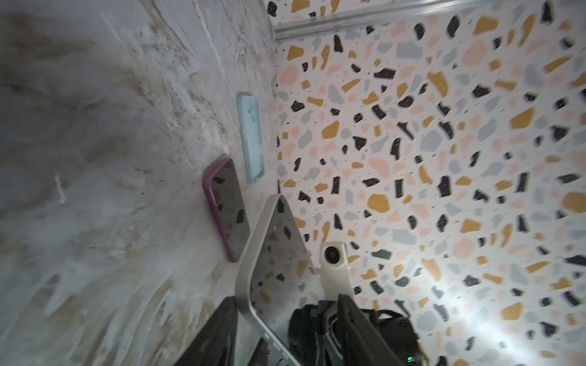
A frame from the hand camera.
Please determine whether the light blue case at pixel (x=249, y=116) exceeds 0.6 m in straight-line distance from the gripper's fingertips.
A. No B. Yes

A

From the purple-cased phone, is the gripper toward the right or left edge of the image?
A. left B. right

B

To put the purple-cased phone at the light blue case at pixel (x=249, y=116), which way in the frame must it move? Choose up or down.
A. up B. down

A

